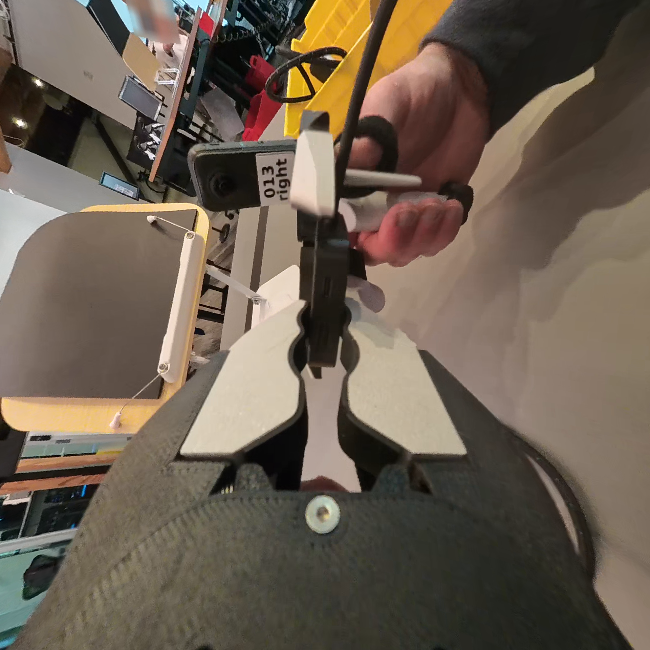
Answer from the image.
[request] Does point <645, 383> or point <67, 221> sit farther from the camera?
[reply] Point <67, 221>.
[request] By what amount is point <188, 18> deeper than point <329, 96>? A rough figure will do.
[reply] 72 in.
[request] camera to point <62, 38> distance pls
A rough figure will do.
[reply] 187 in.
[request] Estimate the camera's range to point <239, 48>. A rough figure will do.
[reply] 111 in.
